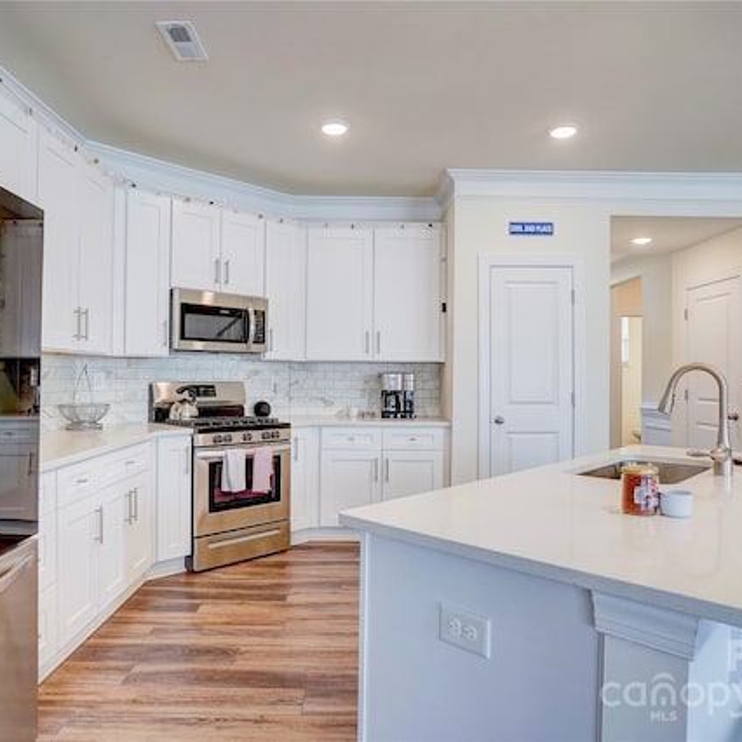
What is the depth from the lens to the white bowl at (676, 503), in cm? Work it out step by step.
Opposite edges: (659, 503), (693, 503)
Physical size across the view ≈ 8.3 cm
Size in the image = 693 - 659 = 34 px
Focal length ≈ 570 px
Depth = focal length * physical size / size in the image = 570 * 8.3 / 34 = 139.1 cm
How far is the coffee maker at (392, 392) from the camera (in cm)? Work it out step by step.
Opposite edges: (391, 371), (392, 418)
Physical size across the view ≈ 37.2 cm
Size in the image = sqrt((392 - 391)^2 + (418 - 371)^2) = 47 px
Depth = focal length * physical size / size in the image = 570 * 37.2 / 47 = 451.1 cm
